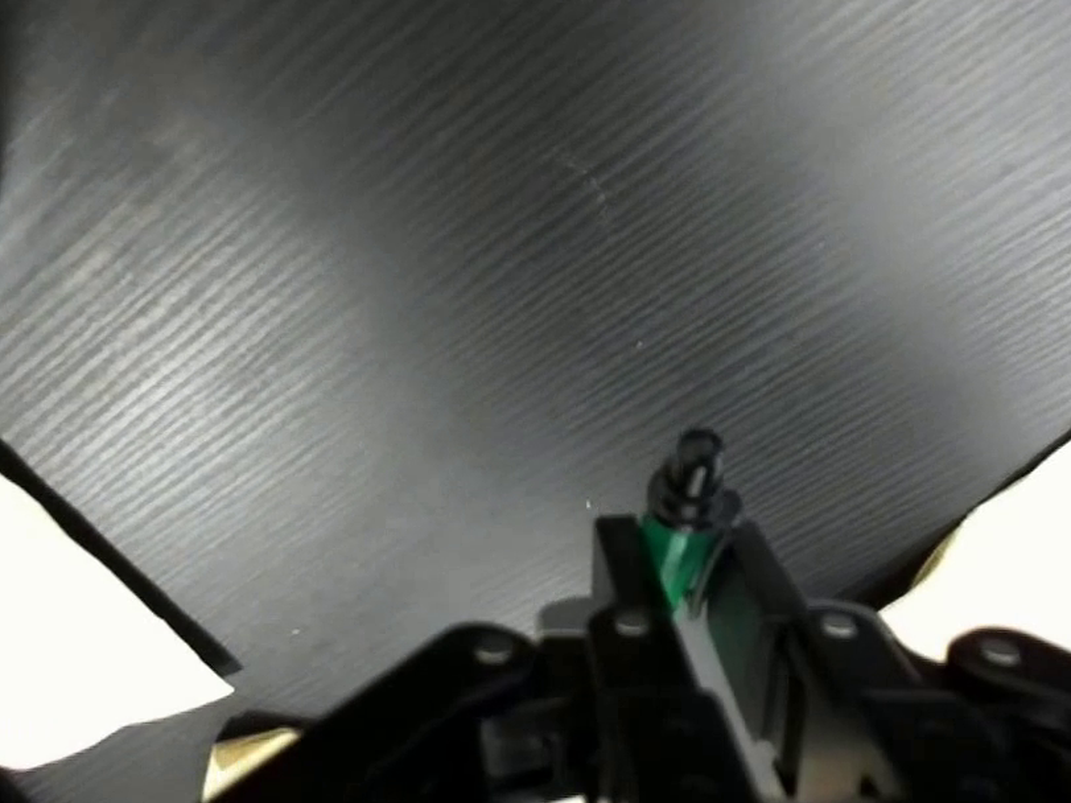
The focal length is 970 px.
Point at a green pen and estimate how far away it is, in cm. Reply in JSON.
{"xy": [687, 517], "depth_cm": 15.1}
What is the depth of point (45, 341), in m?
0.27
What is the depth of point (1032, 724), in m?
0.11
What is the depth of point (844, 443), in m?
0.30
